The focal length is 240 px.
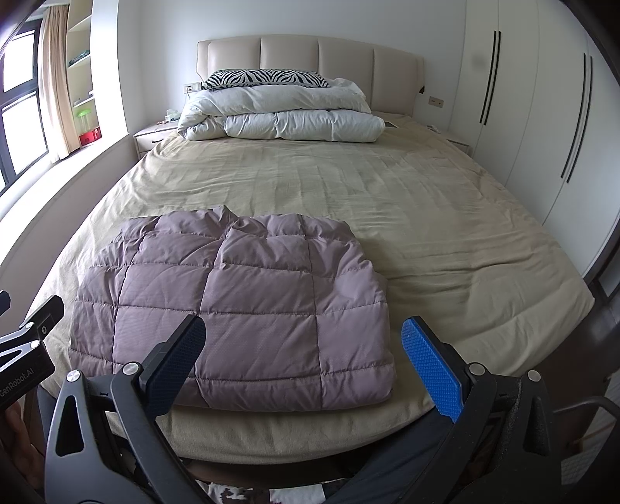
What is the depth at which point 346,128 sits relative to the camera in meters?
0.907

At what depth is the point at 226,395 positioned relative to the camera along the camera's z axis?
0.212 meters

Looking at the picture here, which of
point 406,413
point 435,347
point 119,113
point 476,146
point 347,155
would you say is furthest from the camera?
point 476,146

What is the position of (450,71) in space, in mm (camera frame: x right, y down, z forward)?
(1368, -1644, 1431)

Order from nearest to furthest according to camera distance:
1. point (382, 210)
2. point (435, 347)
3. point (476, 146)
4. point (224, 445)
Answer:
point (435, 347), point (224, 445), point (382, 210), point (476, 146)

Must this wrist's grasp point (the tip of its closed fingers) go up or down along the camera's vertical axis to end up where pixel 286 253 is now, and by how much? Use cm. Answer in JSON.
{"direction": "up", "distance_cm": 3.1}

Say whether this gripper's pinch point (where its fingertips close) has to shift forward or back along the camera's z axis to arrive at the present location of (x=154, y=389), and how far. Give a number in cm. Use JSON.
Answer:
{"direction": "back", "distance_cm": 6.8}

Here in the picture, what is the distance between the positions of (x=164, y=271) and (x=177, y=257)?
0.031 meters

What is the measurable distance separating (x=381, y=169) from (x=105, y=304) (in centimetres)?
83.8

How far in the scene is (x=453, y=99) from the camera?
64.43 inches

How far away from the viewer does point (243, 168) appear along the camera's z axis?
28.45 inches

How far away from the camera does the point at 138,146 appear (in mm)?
1474

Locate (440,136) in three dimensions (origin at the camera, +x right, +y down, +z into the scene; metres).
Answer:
(0.901, -0.738, 1.256)

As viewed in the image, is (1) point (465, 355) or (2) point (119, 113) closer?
(1) point (465, 355)

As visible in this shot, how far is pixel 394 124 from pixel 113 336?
1.645 m

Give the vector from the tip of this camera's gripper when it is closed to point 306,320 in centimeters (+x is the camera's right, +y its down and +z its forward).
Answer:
(0.3, 4.6, 13.9)

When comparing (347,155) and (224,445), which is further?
(347,155)

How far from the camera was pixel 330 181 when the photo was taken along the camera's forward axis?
2.232 feet

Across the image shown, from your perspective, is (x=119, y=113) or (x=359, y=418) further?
(x=119, y=113)

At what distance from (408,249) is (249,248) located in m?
0.332

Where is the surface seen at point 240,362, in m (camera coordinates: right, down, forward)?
(-0.065, 0.117, 0.222)

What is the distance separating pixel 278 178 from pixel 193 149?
458 mm

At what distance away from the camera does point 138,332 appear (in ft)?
0.735

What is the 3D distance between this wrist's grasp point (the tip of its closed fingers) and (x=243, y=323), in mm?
142

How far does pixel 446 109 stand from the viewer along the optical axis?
172.4cm

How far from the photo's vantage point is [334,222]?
1.435 feet

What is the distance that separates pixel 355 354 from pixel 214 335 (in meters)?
0.156
